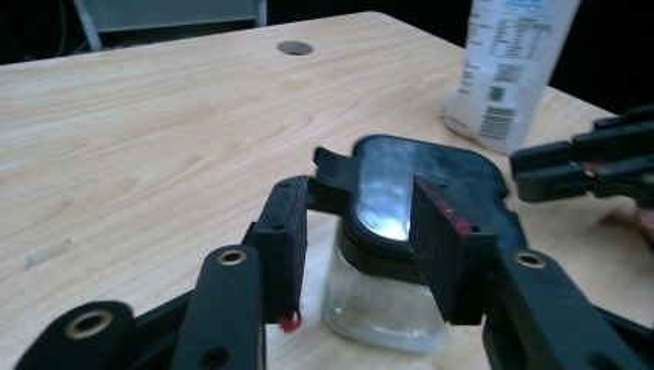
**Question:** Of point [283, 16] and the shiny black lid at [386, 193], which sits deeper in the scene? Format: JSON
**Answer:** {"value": "point [283, 16]"}

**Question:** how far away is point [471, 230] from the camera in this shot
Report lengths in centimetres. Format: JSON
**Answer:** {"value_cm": 7.3}

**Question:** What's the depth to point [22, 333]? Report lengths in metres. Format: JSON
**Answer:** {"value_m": 0.165}

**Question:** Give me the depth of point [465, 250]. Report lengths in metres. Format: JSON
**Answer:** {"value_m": 0.072}

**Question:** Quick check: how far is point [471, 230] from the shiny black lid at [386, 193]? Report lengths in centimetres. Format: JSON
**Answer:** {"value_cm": 7.4}

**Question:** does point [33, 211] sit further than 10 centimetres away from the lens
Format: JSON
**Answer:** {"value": true}

